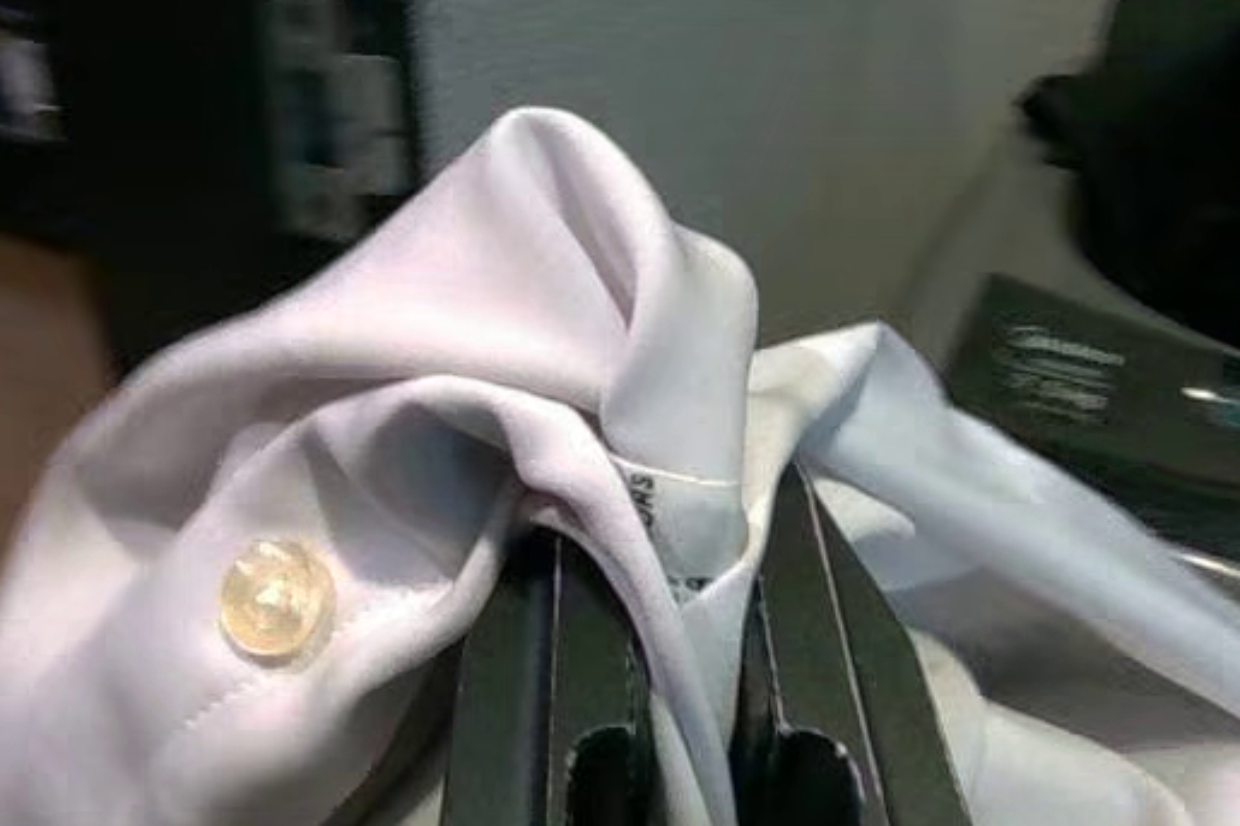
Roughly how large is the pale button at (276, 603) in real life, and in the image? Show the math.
Actual span: about 1.1 cm
Endpoints: (276, 540), (276, 665)
Span in the image = 665 - 540 = 125 px
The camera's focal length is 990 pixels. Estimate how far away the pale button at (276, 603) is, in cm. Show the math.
Depth = focal length * actual span / span in the image = 990 * 1.1 / 125 = 8.7 cm
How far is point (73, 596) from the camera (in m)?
0.11
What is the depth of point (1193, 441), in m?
0.31
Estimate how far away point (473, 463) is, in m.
0.09
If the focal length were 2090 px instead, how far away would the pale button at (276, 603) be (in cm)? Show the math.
Depth = focal length * actual span / span in the image = 2090 * 1.1 / 125 = 18.4 cm
